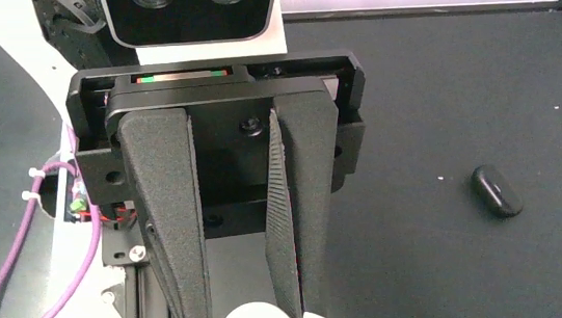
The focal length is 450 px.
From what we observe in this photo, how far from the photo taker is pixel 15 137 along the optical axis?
499 millimetres

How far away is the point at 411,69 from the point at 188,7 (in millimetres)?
569

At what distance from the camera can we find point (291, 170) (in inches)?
5.23

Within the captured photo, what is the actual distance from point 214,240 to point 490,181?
12.60 inches

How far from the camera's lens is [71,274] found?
430 millimetres

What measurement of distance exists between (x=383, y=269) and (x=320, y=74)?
36.1cm

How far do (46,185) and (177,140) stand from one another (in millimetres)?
411

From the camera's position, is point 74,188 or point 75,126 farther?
point 74,188

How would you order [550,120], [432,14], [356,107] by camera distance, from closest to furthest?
[356,107] < [550,120] < [432,14]

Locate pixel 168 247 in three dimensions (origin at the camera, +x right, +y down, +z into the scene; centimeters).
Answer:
(-3.1, 2.5, 12.4)

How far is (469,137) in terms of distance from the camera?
0.584 m

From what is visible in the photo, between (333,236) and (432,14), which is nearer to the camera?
(333,236)

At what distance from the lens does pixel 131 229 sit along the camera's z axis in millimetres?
455

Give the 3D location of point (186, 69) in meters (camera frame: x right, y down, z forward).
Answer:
(-0.032, -0.030, 0.150)

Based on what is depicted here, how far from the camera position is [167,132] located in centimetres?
12.9

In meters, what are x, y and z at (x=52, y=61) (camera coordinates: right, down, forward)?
(-0.179, -0.076, 0.340)

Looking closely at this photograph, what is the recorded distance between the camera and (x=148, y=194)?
0.412 feet

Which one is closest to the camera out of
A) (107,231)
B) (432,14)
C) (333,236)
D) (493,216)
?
(107,231)

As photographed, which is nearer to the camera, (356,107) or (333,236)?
(356,107)

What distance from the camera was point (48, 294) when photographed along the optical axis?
0.418 m

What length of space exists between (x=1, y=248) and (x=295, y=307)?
16.69 inches

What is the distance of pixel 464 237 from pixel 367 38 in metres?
0.310

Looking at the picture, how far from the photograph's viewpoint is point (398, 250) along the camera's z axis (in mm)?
492
